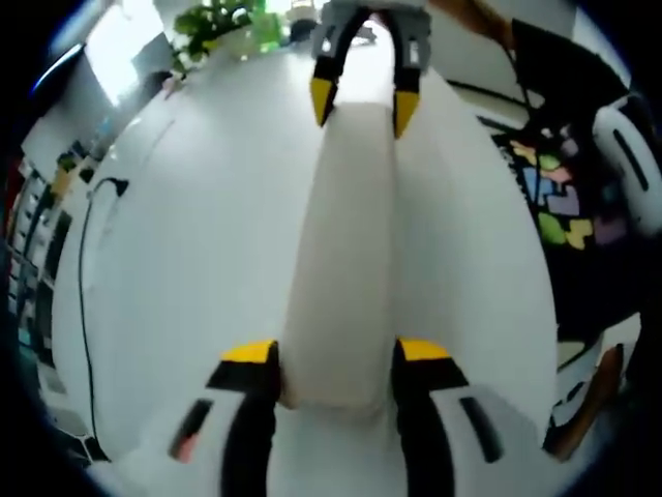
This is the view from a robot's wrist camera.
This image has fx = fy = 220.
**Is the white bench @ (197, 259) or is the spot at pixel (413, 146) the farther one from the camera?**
It's the spot at pixel (413, 146).

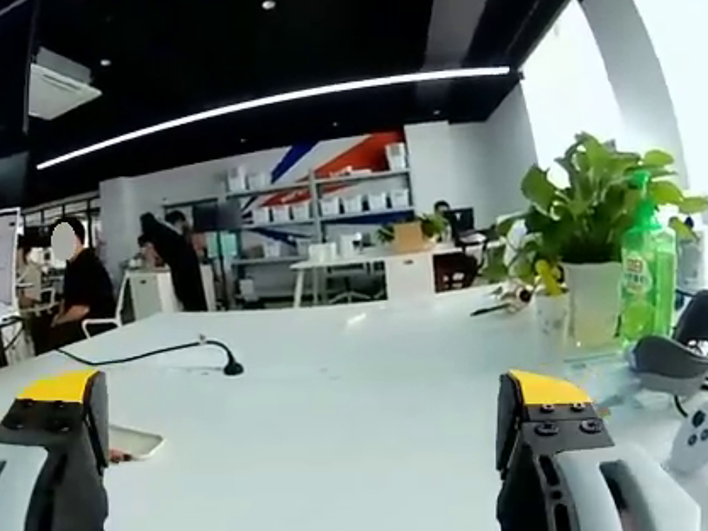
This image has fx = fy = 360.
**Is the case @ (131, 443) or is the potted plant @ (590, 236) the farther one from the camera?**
It's the potted plant.

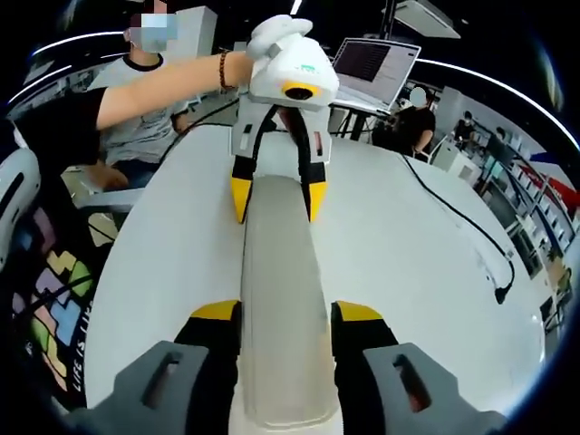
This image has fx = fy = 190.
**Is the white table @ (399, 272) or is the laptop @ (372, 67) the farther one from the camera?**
It's the laptop.

